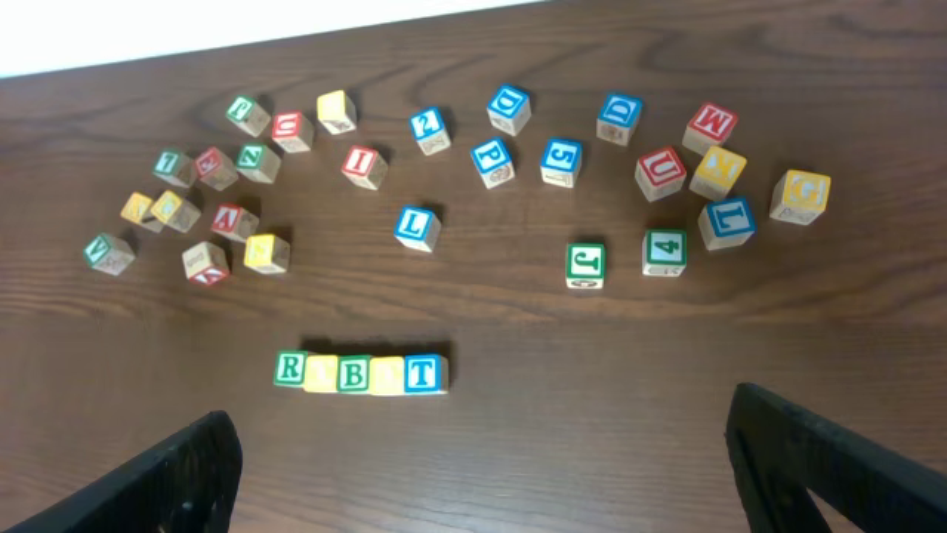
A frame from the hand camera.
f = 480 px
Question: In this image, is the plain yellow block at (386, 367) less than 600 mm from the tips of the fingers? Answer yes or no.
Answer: yes

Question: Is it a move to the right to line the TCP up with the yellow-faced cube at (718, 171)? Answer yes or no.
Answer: yes

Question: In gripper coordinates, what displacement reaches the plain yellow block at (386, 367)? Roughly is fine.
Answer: 70 mm left / 174 mm down / 256 mm forward

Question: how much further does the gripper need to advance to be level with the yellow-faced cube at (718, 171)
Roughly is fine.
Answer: 314 mm

